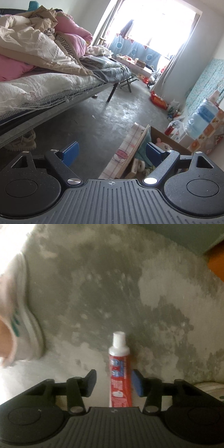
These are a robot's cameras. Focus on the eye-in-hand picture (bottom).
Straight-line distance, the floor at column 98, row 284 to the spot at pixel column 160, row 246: 9.2 cm.
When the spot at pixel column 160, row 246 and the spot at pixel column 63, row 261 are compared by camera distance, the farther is the spot at pixel column 63, row 261.
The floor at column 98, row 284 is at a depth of 14.5 cm.
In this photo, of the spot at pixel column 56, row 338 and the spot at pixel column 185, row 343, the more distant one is the spot at pixel column 56, row 338.
